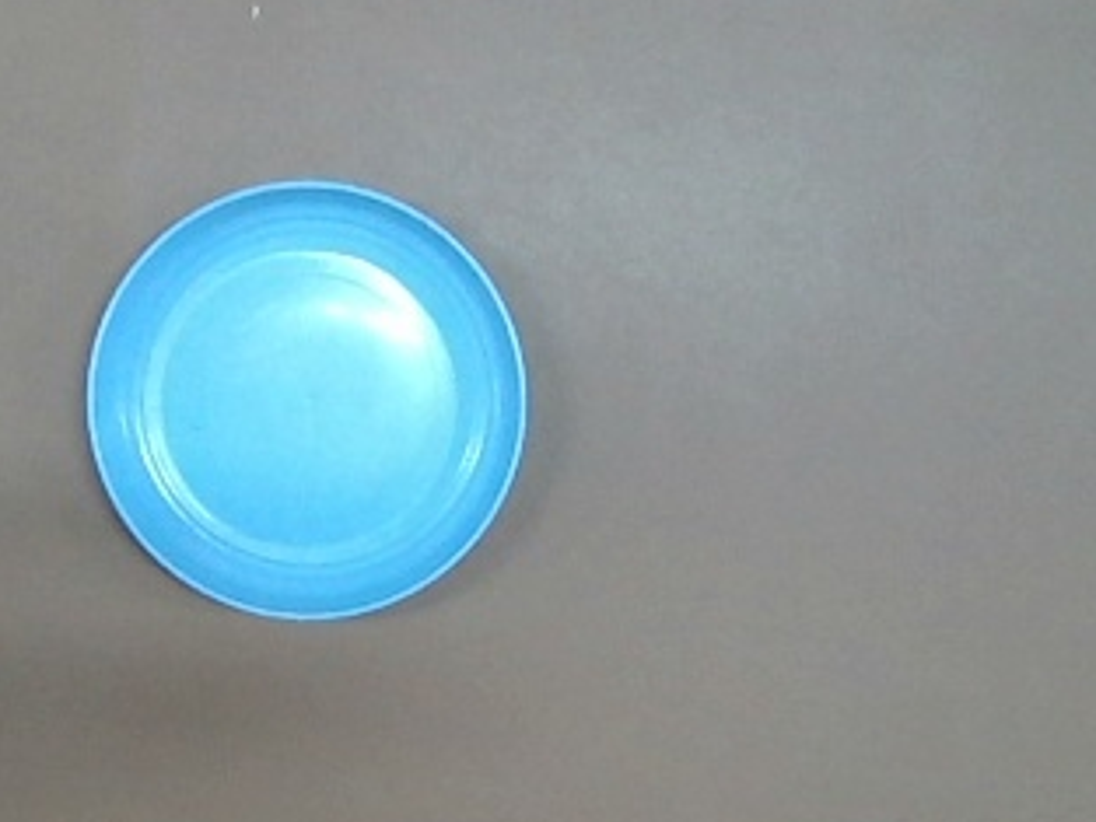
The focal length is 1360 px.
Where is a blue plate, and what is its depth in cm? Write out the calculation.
Position in the image: (306, 400)
Edges: (89, 400), (523, 400)
Span in the image = 523 - 89 = 434 px
True span ~ 19.6 cm
Depth = focal length * true span / span in the image = 1360 * 19.6 / 434 = 61.4 cm
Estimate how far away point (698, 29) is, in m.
0.61
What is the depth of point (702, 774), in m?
0.65
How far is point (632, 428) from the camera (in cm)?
63.1
